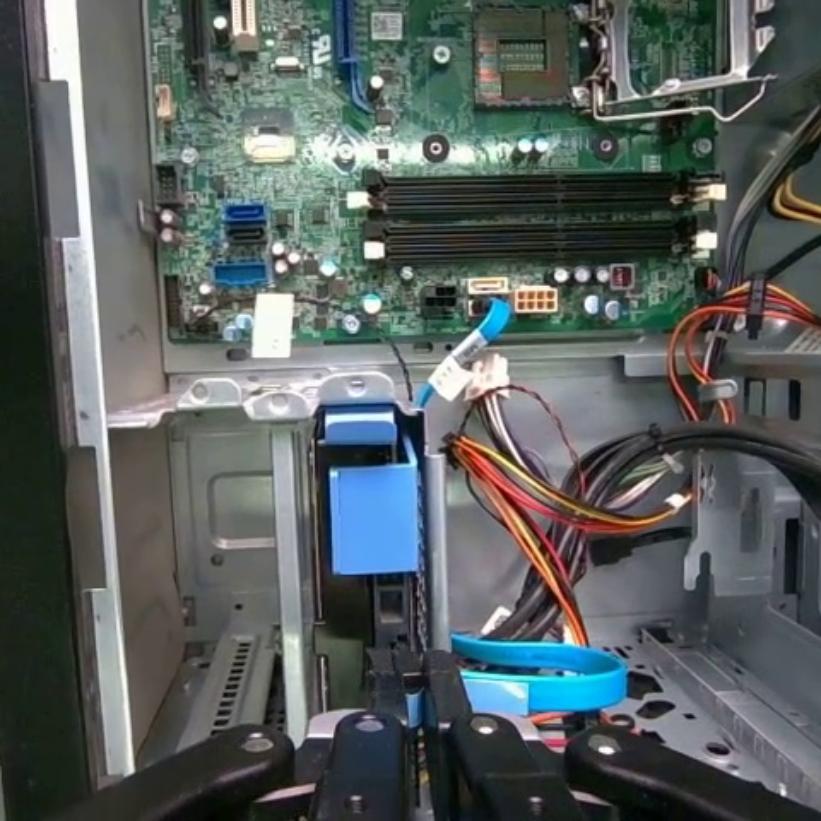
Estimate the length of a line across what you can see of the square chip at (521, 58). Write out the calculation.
Physical size: about 4.2 cm
Edges: (474, 58), (570, 58)
Size in the image = 570 - 474 = 96 px
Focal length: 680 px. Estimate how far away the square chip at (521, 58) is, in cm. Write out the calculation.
Depth = focal length * physical size / size in the image = 680 * 4.2 / 96 = 29.8 cm
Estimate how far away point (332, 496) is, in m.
0.161
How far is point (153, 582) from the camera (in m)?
0.265
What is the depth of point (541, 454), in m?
0.317
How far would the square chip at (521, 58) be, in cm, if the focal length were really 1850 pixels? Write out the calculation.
Depth = focal length * physical size / size in the image = 1850 * 4.2 / 96 = 80.9 cm
